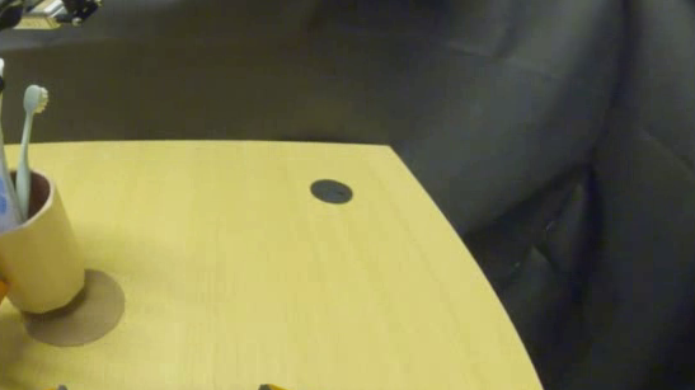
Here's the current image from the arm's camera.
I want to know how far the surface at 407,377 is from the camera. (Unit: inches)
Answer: 12.2 inches.
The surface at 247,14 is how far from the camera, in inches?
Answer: 18.0 inches.
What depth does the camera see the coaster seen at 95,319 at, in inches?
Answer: 10.7 inches.
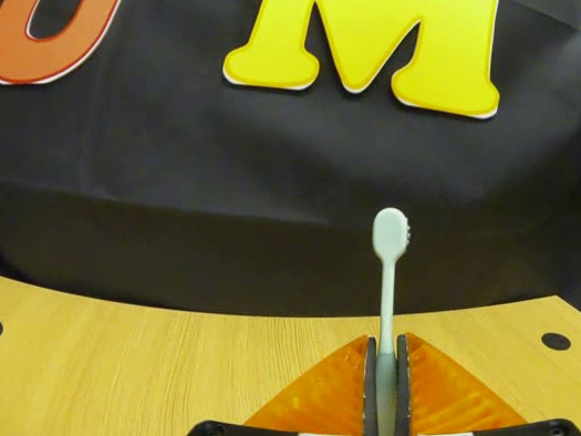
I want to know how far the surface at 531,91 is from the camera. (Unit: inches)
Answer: 14.6 inches.
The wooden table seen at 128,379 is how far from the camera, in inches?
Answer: 13.4 inches.
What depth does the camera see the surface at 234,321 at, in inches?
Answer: 18.3 inches.
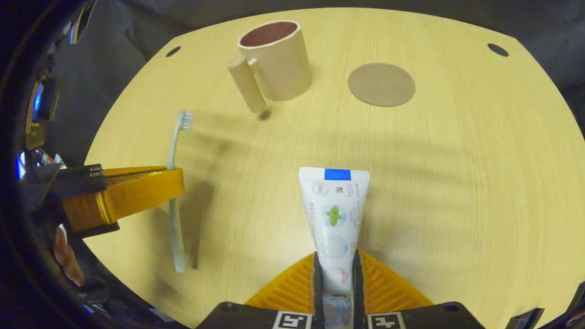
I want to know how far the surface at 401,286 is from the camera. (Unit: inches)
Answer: 3.4 inches.
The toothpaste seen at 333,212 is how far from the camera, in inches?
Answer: 5.1 inches.
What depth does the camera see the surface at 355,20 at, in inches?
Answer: 12.6 inches.
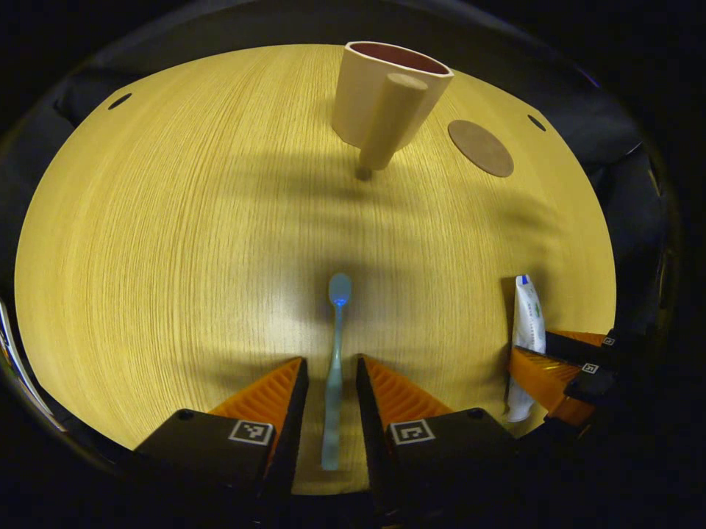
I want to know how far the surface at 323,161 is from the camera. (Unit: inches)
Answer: 7.1 inches.
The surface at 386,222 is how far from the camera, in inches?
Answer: 7.0 inches.
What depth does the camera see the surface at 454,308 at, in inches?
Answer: 6.9 inches.
